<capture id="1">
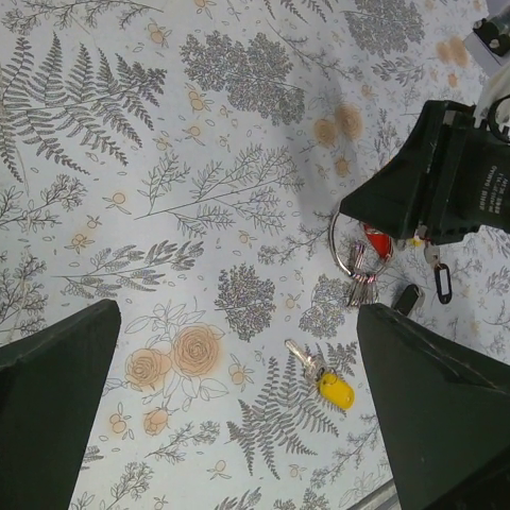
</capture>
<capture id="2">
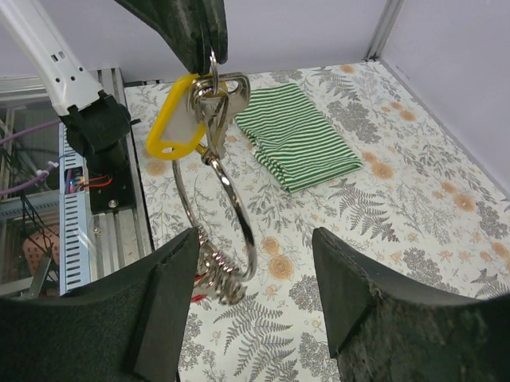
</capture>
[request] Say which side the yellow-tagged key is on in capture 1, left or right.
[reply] right
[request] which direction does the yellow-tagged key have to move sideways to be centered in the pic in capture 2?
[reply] right
